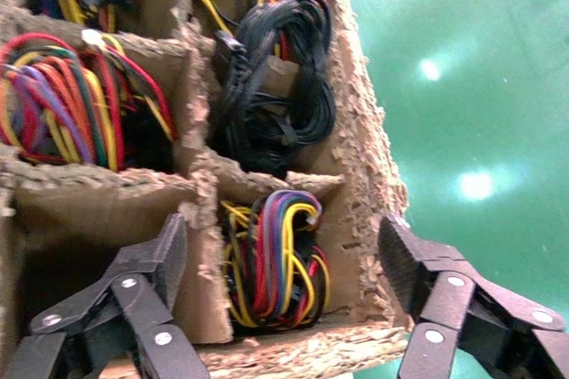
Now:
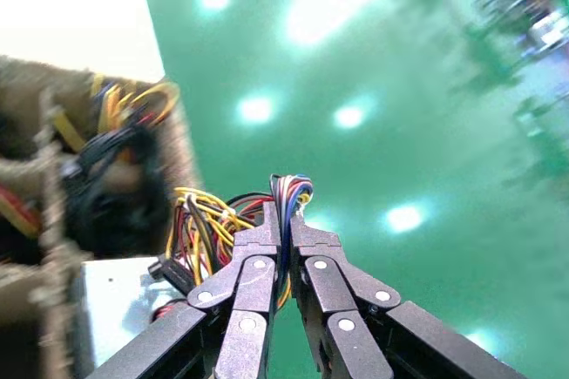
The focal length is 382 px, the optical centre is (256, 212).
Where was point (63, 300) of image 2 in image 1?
[214, 222]
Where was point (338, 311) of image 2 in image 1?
on the gripper
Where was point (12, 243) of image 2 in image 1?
[143, 146]
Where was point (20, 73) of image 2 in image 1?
out of view
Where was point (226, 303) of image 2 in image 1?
on the gripper
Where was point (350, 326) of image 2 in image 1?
on the gripper
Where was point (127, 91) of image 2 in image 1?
out of view
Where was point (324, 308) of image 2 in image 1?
on the gripper
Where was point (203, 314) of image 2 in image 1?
on the gripper
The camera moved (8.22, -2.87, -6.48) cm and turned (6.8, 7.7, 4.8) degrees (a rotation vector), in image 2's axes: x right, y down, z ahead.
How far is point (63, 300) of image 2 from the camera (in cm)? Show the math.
Same point in image 1: (214, 222)
Lens distortion: small
Corrected for the turn = (214, 222) rotated by (-6.8, -7.7, -4.8) degrees = (163, 274)
Parallax in x = 163 - 63 = 100 px
Pixels from centre = 163 - 256 = -93 px
Depth = (focal length * move right - pixels from centre * move ahead) / parallax = (382 * 8.22 - (-93) * (-6.48)) / 100 = (3140.04 - 602.64) / 100 = 2537.4 / 100 = 25.4 cm
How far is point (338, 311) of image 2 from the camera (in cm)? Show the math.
Same point in image 1: it moves with the camera, so can't triangulate
Estimated depth ≈ 9.3 cm
